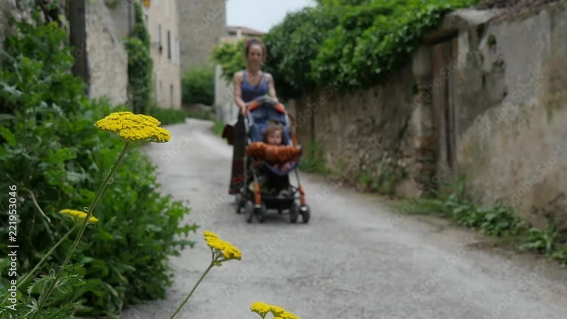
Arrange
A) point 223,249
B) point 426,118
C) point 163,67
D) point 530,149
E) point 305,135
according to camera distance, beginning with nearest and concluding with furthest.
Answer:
point 223,249
point 530,149
point 426,118
point 305,135
point 163,67

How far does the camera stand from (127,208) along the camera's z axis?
119 inches

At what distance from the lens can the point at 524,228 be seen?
4980 millimetres

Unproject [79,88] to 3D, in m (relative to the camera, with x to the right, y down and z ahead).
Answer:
(-1.31, -0.46, 3.71)

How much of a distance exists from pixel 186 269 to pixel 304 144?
851 centimetres

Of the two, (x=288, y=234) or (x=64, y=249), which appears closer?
(x=64, y=249)

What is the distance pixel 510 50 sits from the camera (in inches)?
209

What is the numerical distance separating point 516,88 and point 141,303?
12.4ft

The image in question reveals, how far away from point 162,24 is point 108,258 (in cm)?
1552

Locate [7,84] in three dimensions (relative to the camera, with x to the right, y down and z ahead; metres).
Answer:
(-1.50, -0.41, 3.16)

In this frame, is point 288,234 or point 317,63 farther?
point 317,63

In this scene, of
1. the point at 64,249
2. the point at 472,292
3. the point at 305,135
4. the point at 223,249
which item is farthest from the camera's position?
the point at 305,135

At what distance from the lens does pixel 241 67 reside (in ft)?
53.6

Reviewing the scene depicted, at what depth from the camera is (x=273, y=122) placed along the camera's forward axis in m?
6.12

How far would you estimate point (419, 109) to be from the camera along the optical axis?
6965 mm

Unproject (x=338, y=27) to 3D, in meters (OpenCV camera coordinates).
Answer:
(0.88, -2.12, 9.34)

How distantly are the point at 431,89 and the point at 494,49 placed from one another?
4.59ft

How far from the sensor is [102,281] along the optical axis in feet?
8.77

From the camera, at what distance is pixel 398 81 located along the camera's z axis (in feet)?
24.9

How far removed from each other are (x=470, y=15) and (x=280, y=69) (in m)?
5.98

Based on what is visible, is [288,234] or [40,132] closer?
[40,132]

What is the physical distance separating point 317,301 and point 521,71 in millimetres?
3050

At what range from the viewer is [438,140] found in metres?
6.88
